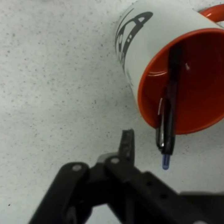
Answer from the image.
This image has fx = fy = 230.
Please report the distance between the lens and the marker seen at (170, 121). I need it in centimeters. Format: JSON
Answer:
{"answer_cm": 15.8}
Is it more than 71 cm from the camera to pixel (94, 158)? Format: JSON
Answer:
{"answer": false}
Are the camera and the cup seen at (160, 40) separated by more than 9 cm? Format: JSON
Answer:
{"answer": true}
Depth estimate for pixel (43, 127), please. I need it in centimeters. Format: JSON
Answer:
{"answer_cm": 27.1}
